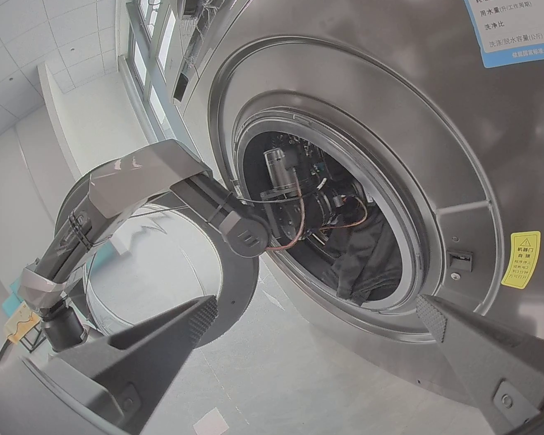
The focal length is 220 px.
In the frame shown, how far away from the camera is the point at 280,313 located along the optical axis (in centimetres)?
80.1

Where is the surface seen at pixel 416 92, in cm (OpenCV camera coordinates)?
(7.6, -6.7, 8.6)

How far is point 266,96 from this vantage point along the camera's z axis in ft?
0.65

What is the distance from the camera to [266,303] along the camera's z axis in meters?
0.88

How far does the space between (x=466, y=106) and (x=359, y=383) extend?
62.5 cm

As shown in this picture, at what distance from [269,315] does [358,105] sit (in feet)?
2.72

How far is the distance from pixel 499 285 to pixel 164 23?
8.435ft

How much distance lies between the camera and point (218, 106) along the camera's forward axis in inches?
11.22

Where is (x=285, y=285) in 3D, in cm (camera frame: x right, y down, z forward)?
(3.4, 18.9, 58.8)

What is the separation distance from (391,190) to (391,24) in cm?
11.5

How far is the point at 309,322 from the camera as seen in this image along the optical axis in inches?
27.55

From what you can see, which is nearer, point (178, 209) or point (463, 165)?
point (463, 165)

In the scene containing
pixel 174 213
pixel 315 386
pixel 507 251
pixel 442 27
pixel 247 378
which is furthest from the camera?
pixel 247 378

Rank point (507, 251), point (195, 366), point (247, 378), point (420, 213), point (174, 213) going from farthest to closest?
point (195, 366)
point (247, 378)
point (174, 213)
point (420, 213)
point (507, 251)

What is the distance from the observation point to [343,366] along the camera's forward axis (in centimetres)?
51.2

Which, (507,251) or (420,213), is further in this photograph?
(420,213)

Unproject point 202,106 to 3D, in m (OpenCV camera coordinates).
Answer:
(-0.120, -0.177, 0.324)

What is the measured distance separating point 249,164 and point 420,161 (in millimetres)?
269

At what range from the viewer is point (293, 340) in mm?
667

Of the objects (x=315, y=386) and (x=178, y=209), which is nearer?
(x=178, y=209)

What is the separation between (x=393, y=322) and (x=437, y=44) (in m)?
0.33

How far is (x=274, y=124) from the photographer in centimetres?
21.0

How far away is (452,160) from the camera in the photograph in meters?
0.09
